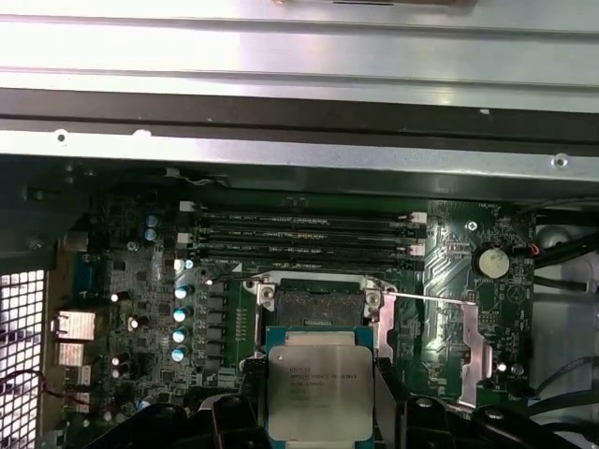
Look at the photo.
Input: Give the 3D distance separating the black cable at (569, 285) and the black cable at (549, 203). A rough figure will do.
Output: 8 cm
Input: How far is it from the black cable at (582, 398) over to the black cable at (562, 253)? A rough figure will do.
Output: 10 cm
